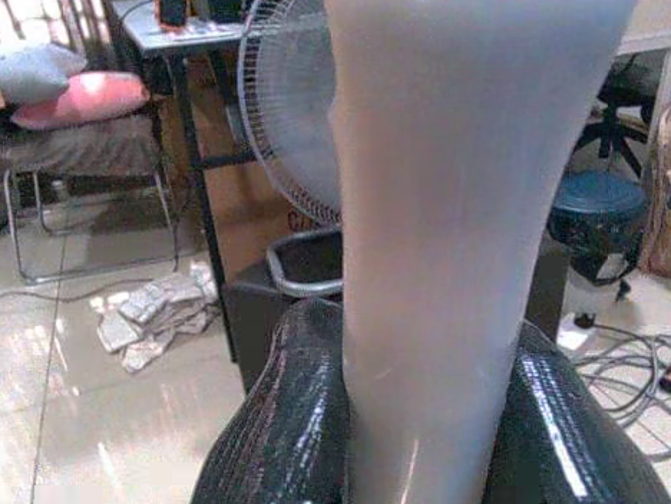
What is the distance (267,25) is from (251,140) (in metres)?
0.151

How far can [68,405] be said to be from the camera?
1.195m

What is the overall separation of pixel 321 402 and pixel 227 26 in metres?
1.133

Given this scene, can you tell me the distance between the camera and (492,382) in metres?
0.065

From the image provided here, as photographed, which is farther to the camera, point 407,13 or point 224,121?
point 224,121

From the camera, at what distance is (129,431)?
111.7 cm

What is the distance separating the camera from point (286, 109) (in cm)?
82.1

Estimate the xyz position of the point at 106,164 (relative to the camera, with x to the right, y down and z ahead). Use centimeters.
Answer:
(-59.8, -22.8, 157.0)

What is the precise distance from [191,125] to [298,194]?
12.40 inches

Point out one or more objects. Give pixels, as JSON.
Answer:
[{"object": "handle", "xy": [455, 220]}]

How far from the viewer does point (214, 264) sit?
1.178 m

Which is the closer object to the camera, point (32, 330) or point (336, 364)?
point (336, 364)

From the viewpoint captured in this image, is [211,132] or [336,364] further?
[211,132]

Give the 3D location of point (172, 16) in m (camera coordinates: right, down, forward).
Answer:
(-0.302, -0.437, 1.123)

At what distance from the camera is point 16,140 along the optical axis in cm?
152.7

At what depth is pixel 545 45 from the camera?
6.2cm

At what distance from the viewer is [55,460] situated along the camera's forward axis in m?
1.067
